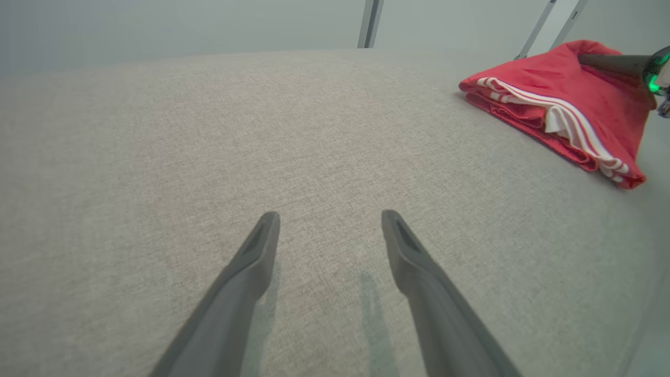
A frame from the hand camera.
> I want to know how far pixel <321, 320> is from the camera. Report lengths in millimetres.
114 millimetres from the camera.
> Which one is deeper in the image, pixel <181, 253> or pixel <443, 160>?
Pixel <443, 160>.
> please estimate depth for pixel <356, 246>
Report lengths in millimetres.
Pixel <356, 246> sits about 141 millimetres away.
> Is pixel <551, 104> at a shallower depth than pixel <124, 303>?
no
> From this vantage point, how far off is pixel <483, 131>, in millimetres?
255 millimetres or so.
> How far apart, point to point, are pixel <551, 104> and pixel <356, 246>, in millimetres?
It comes to 259 millimetres.
